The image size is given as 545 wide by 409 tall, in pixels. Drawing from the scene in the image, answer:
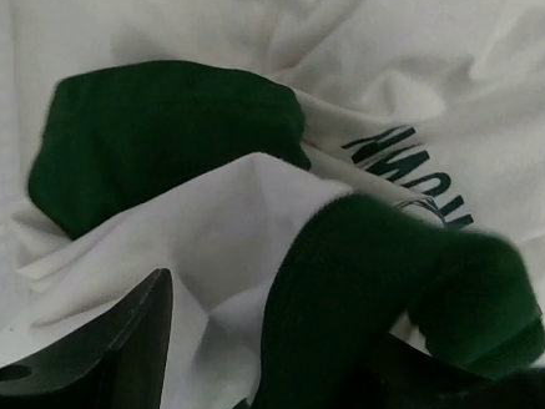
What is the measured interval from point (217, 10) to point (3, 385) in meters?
0.218

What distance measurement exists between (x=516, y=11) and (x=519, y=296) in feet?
0.451

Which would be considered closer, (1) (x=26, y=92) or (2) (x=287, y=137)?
(2) (x=287, y=137)

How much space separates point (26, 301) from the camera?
288 mm

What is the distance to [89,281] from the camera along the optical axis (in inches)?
7.05

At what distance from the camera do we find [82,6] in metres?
0.258

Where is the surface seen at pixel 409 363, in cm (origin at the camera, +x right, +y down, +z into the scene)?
(2.1, 2.5, 7.7)

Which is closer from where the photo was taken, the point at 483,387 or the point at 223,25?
the point at 483,387

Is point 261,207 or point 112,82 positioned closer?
point 261,207

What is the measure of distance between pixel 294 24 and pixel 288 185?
0.113 metres

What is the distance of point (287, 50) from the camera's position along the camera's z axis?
0.235m

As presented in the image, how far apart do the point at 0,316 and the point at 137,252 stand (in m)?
0.139

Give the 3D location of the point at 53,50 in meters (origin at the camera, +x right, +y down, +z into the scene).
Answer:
(-0.123, -0.087, 0.267)

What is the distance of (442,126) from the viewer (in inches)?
8.51

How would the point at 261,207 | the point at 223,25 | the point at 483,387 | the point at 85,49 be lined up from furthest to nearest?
the point at 85,49, the point at 223,25, the point at 261,207, the point at 483,387

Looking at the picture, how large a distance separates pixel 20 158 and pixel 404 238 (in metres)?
0.248

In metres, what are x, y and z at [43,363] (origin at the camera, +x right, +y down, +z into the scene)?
(-0.036, 0.025, 0.073)

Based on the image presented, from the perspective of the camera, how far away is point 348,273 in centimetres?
10.3

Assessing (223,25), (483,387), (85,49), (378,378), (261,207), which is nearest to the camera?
(483,387)

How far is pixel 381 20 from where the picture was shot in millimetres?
203

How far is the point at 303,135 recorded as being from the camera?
221 millimetres

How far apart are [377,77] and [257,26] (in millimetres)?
67

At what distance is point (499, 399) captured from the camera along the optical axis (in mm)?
42
